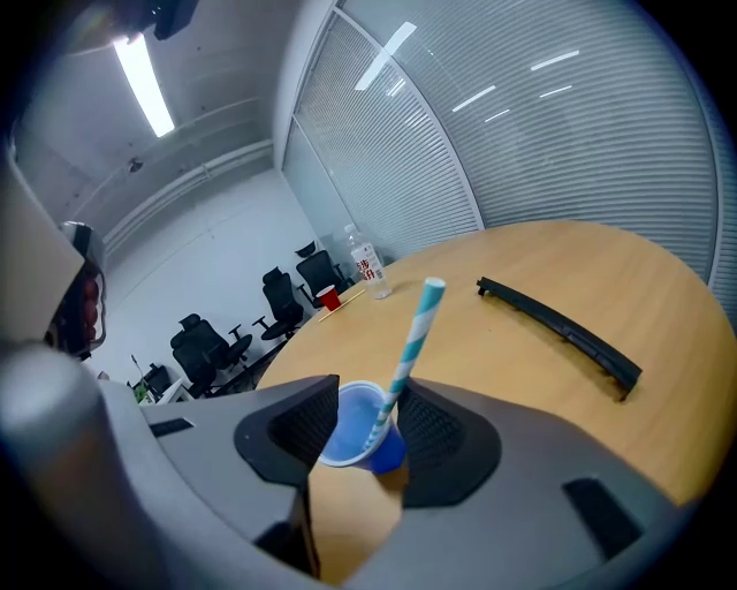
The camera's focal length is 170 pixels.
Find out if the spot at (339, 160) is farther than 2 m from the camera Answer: no
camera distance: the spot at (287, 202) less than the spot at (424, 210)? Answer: no
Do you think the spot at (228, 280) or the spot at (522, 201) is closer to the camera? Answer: the spot at (522, 201)
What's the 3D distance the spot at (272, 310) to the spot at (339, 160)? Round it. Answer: 2.1 m
